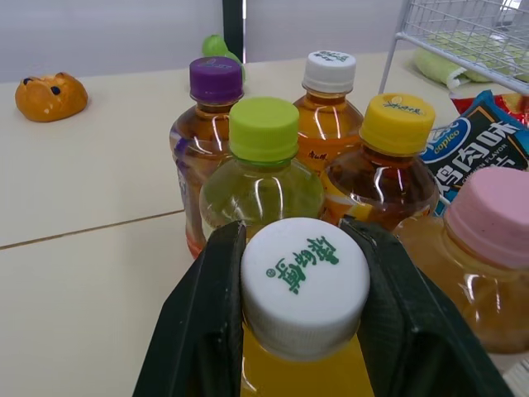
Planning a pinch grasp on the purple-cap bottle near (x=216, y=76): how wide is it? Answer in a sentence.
The real-world width of the purple-cap bottle near (x=216, y=76) is close to 29 millimeters.

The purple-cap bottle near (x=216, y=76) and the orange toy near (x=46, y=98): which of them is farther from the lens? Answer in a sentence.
Of the purple-cap bottle near (x=216, y=76) and the orange toy near (x=46, y=98), the camera is farther from the orange toy.

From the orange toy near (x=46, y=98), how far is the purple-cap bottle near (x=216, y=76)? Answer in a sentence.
Between the orange toy near (x=46, y=98) and the purple-cap bottle near (x=216, y=76), the distance is 359 millimeters.

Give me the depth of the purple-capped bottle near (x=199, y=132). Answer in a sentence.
The purple-capped bottle near (x=199, y=132) lies at roughly 188 millimeters from the camera.

